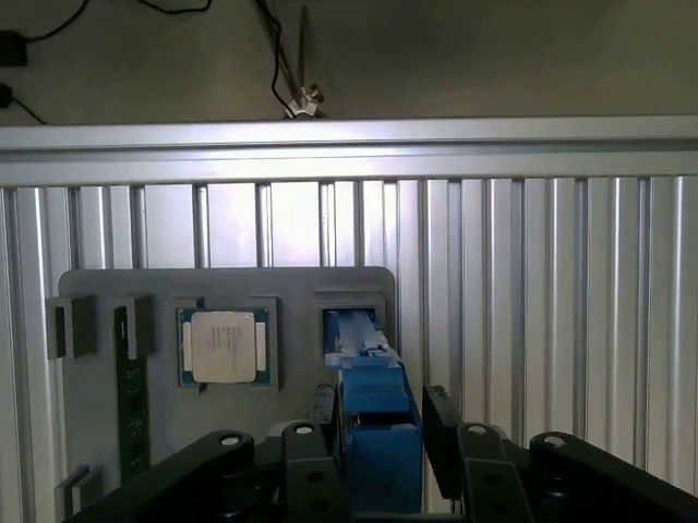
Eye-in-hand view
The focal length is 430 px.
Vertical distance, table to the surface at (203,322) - 2.1 cm
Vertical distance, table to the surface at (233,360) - 2.1 cm
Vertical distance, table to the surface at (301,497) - 19.7 cm
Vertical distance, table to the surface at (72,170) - 0.0 cm
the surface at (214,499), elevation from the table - 17.9 cm
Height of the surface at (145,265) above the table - 0.0 cm
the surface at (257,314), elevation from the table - 1.9 cm
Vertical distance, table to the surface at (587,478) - 18.2 cm
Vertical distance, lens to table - 26.8 cm
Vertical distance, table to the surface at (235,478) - 17.7 cm
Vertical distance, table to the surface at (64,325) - 3.0 cm
